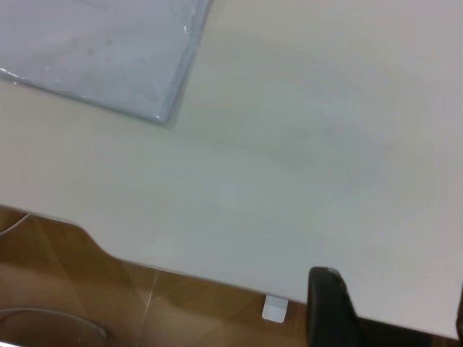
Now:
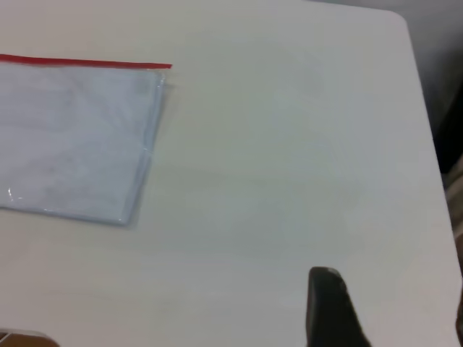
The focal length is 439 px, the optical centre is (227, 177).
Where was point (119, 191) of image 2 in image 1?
[159, 86]
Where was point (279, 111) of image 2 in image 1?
[348, 9]
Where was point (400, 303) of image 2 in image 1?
[443, 240]
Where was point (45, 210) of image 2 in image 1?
[82, 96]
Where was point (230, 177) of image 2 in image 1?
[281, 83]
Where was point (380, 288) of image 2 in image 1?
[424, 223]
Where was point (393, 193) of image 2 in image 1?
[461, 121]
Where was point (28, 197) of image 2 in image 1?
[66, 81]
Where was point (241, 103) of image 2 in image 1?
out of view
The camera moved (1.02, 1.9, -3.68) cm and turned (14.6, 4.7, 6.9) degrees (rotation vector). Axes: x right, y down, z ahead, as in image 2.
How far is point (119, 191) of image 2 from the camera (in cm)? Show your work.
Same point in image 1: (159, 86)
Lens distortion: small
Corrected for the turn = (159, 86) rotated by (-14.6, -4.7, -6.9) degrees = (119, 209)
Disparity in y = 209 − 191 = 18 px
Pixels from centre = 209 − 177 = 32 px
Depth = (focal length × move down − pixels from centre × move ahead) ÷ disparity = (439 × 1.9 − 32 × (-3.68)) ÷ 18 = (834.1 − (-117.76)) ÷ 18 = 951.86 ÷ 18 = 52.9 cm
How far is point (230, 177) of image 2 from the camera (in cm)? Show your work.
Same point in image 1: (281, 83)
Lens distortion: small
Corrected for the turn = (281, 83) rotated by (-14.6, -4.7, -6.9) degrees = (239, 193)
Disparity in y = 193 − 177 = 16 px
Pixels from centre = 193 − 177 = 16 px
Depth = (focal length × move down − pixels from centre × move ahead) ÷ disparity = (439 × 1.9 − 16 × (-3.68)) ÷ 16 = (834.1 − (-58.88)) ÷ 16 = 892.98 ÷ 16 = 55.8 cm
